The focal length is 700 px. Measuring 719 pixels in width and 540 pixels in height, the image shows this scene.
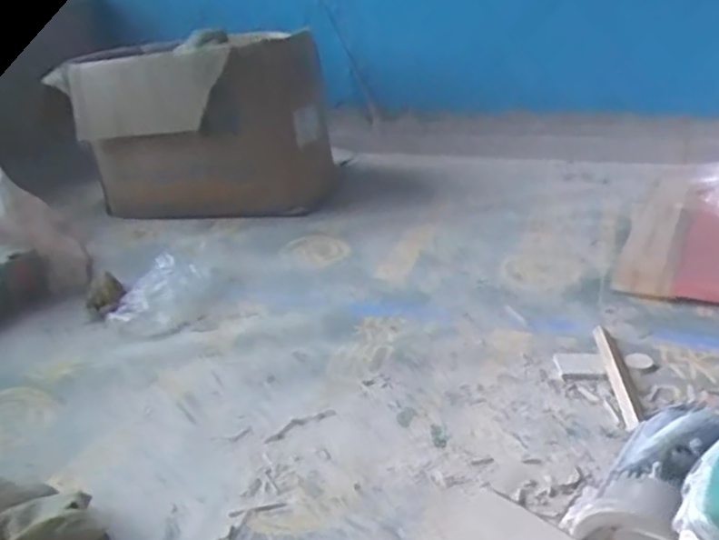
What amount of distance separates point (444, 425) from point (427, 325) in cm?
26.2

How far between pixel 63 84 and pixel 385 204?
2.487ft

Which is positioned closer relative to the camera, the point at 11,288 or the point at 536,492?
the point at 536,492

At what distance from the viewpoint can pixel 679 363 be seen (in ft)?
3.493

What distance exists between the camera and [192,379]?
1.092 metres

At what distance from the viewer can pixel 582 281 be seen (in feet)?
4.406

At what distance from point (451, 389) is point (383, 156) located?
1.089m

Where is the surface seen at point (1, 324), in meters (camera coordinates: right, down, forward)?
(-0.611, 0.092, 1.196)

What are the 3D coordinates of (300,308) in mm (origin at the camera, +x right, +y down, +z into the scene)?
(-107, 70, 1265)

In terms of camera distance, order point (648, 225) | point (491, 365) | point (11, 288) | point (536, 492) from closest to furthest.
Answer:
point (536, 492), point (491, 365), point (11, 288), point (648, 225)

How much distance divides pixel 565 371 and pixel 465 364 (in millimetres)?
151

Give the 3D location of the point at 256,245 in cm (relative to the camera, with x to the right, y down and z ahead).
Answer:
(-22.3, -5.4, 151.6)

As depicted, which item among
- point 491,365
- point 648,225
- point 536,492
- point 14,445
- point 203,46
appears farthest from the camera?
point 648,225

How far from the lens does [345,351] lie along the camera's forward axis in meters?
1.143

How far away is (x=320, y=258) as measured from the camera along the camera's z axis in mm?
1442

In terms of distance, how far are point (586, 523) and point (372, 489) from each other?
11.04 inches

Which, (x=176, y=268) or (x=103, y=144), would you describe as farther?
(x=103, y=144)

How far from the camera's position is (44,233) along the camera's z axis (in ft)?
4.322

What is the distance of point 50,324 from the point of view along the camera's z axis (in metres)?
1.227

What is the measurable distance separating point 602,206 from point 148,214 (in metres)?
1.080

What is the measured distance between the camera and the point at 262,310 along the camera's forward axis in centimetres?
126.7

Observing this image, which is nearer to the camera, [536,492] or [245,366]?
[536,492]

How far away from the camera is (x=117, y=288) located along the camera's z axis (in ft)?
4.128
